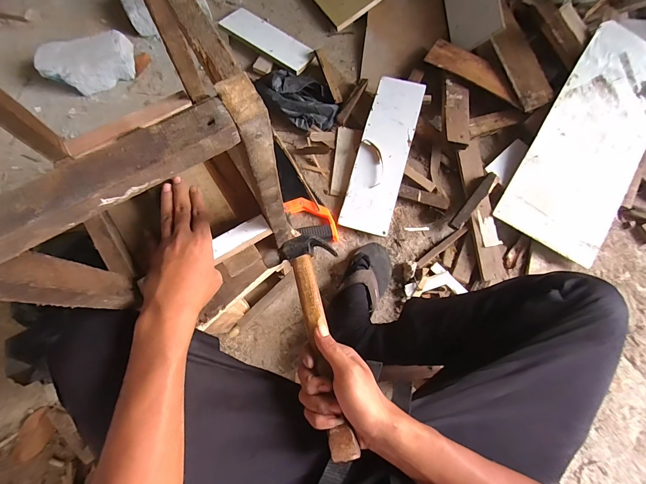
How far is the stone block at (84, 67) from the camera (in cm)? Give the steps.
Opposite edges: (34, 67), (133, 47)
Real size across the view ≈ 25.7 cm
Size in pixels = √((133 - 34)² + (67 - 47)²) = 101 px
Focal length ≈ 310 px
Depth = focal length · real size / size in pixels = 310 · 25.7 / 101 = 78.9 cm
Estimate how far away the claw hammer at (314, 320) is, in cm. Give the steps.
Opposite edges: (287, 241), (360, 456)
Real size across the view ≈ 26.6 cm
Size in pixels = √((360 - 287)² + (456 - 241)²) = 227 px
Depth = focal length · real size / size in pixels = 310 · 26.6 / 227 = 36.3 cm
